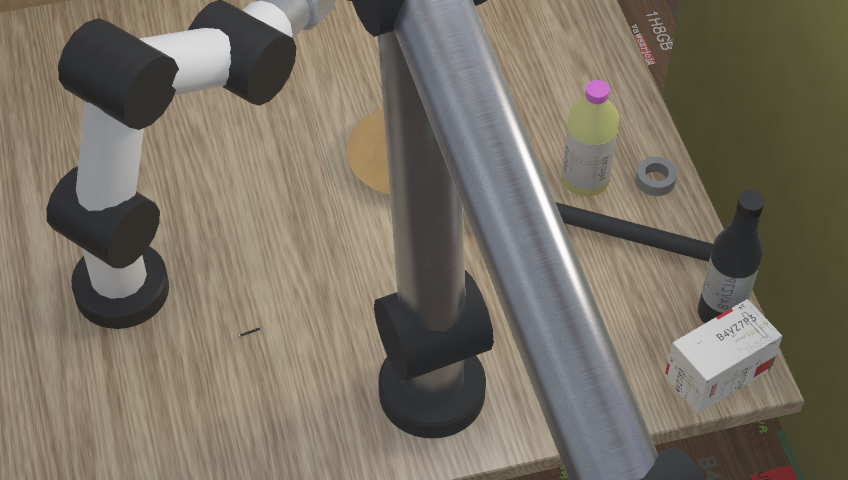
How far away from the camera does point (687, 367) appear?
1920 mm

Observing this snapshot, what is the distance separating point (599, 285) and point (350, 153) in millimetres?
389

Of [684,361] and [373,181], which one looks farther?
[373,181]

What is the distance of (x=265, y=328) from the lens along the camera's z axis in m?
2.026

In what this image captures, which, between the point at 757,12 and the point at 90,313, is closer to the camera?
the point at 90,313

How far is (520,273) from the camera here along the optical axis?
1.337 meters

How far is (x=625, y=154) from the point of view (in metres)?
2.203

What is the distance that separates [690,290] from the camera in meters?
2.065

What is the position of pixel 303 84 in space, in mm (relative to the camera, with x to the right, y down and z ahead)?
(-173, -223, 2277)

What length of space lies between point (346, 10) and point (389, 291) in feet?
1.689

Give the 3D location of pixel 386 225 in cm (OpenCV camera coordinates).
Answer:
(-5.0, -1.9, 212.6)

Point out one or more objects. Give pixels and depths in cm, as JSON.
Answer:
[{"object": "box", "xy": [722, 355], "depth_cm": 191.4}, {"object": "bottle", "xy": [733, 260], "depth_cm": 191.4}]

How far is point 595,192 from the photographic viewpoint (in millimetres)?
2155

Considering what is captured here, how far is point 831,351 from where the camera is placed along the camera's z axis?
2415 millimetres

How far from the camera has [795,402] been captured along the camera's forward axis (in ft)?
6.453

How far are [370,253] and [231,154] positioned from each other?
25.8 cm

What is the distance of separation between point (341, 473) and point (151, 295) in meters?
0.341

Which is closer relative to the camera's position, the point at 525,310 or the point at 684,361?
the point at 525,310
